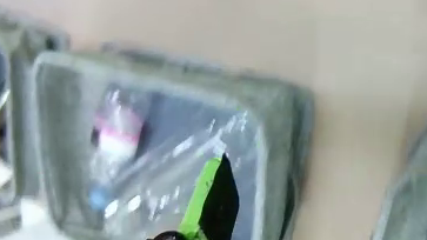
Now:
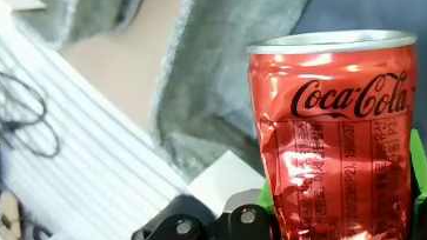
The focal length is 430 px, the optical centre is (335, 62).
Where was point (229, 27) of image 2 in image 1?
out of view
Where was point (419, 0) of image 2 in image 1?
out of view
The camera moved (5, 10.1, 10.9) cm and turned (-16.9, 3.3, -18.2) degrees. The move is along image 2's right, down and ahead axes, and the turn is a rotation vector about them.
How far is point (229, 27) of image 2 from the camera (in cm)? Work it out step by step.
In image 1: out of view, so can't triangulate
Estimated depth ≈ 28.1 cm
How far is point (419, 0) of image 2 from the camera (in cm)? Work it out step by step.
In image 1: out of view, so can't triangulate
Estimated depth ≈ 28.5 cm
